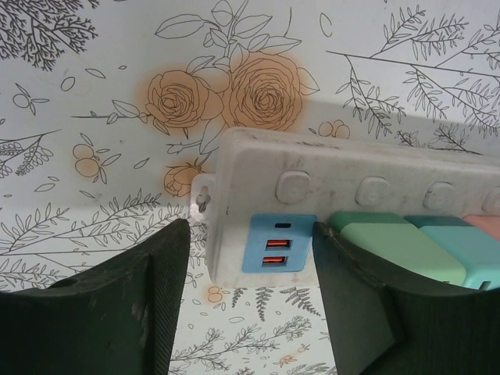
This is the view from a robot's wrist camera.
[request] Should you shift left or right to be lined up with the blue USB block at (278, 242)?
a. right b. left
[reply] a. right
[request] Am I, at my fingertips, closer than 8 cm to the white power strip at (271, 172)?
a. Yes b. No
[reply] a. Yes
